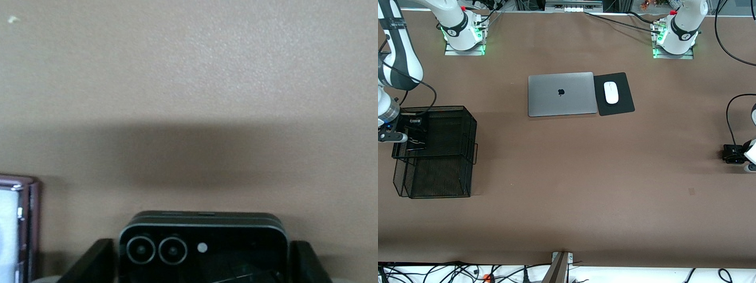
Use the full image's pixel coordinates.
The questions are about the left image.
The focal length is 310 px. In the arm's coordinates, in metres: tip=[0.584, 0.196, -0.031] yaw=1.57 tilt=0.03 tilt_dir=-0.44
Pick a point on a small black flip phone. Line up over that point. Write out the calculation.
Small black flip phone: pixel (205, 269)
Going straight down, the gripper lands at: (204, 246)
Error right in the picture ≈ 0.003 m
Error up in the picture ≈ 0.008 m (as if seen from straight overhead; perspective puts the point's pixel below the landing spot)
Picture right, in the arm's axes = (cos(yaw), sin(yaw)) = (cos(1.57), sin(1.57)) = (0.001, 1.000)
Picture up, in the arm's axes = (-sin(yaw), cos(yaw)) = (-1.000, 0.001)
Move = error right * picture right + error up * picture up = 0.003 * (0.001, 1.000) + 0.008 * (-1.000, 0.001) = (-0.008, 0.003) m
Target = tip + move = (0.584, 0.196) + (-0.008, 0.003) = (0.576, 0.199) m
Distance to move = sqrt((-0.008)^2 + 0.003^2) = 0.009 m
Lined up before the move (within 0.02 m)? 0.009 < 0.02, so yes
